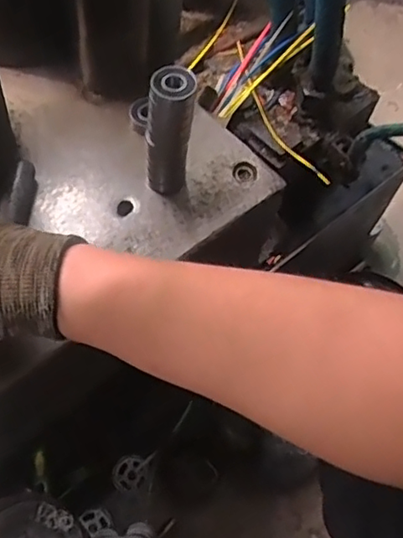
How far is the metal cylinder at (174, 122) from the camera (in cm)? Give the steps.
Edge pixels: (175, 64), (163, 196)
Actual span ≈ 9.7 cm
Apparent span = √((175 − 163)² + (196 − 64)²) = 133 px
Focal length ≈ 590 px
Depth = focal length × actual span ÷ apparent span = 590 × 9.7 ÷ 133 = 43.0 cm
